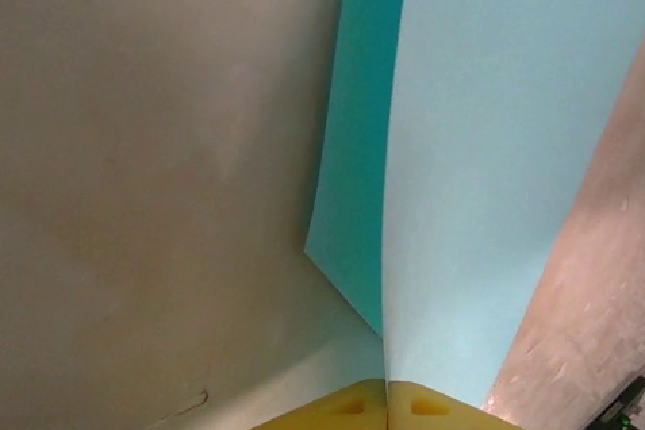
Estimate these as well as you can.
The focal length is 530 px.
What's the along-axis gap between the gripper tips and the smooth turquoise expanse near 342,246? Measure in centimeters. Estimated 1.0 cm.
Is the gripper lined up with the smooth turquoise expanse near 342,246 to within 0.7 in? no
